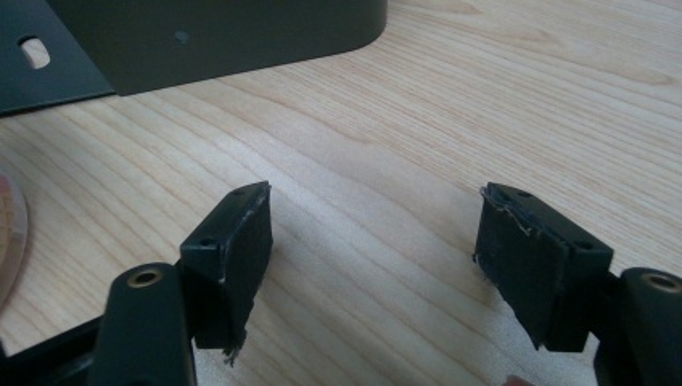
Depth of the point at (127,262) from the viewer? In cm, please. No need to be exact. 10
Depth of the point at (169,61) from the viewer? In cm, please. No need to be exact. 13
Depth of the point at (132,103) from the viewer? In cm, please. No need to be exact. 14
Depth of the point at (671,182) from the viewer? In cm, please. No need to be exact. 12
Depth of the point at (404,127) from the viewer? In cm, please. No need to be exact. 13
